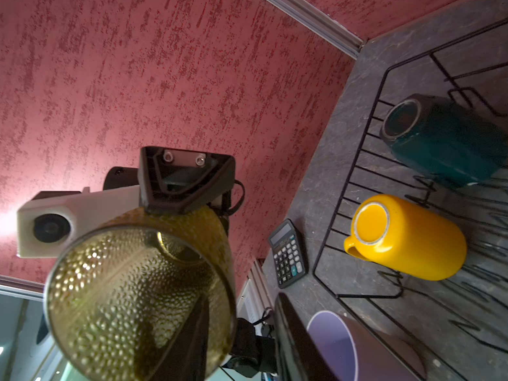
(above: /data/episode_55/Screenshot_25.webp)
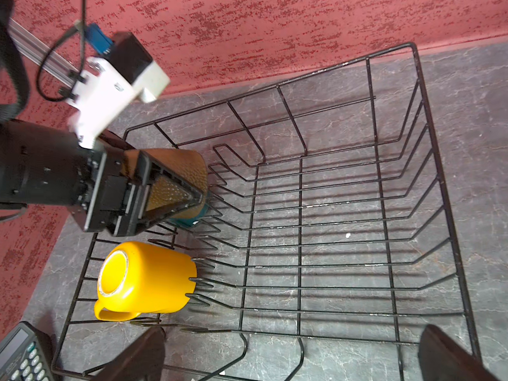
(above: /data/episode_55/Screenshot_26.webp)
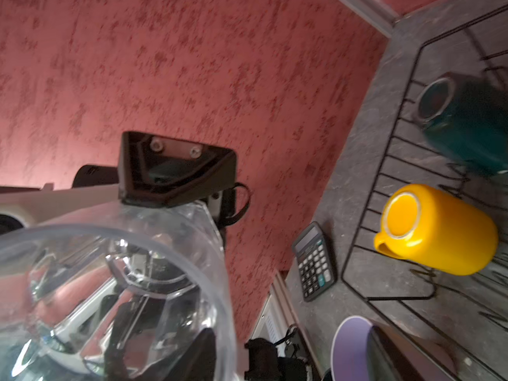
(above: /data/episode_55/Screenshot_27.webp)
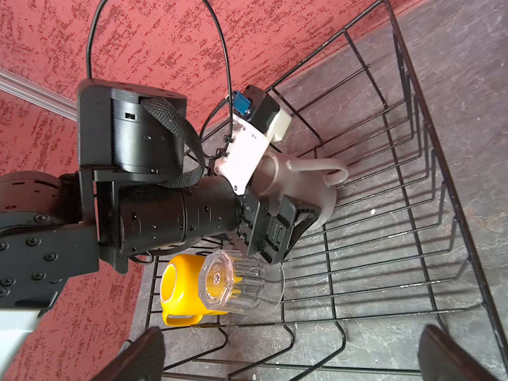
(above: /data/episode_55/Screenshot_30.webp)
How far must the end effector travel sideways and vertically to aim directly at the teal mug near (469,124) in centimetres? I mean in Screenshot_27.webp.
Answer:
Right by 18.0 cm, then up by 3.0 cm
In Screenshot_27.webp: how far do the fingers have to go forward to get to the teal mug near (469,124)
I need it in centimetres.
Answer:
Approximately 20.3 cm
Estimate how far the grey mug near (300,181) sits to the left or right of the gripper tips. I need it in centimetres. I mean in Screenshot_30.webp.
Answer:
Right by 1.2 cm
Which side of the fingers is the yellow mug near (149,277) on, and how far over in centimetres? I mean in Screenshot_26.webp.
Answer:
Left by 16.9 cm
